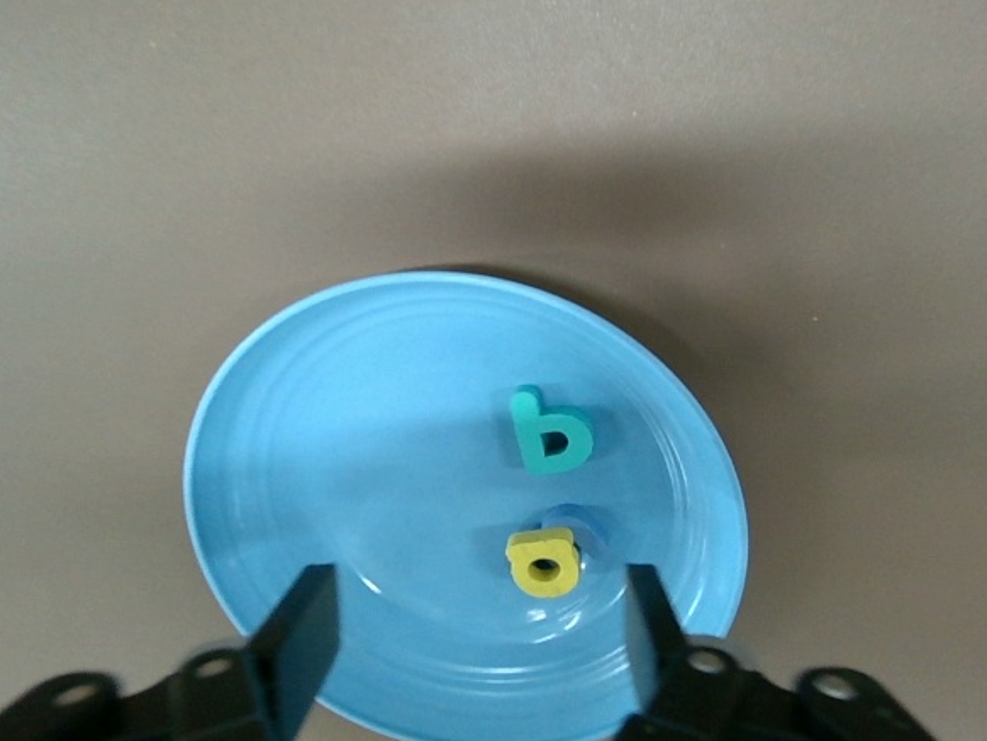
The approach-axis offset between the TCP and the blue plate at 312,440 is 3in.
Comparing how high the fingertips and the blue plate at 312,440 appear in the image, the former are lower.
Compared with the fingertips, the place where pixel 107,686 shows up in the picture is lower.
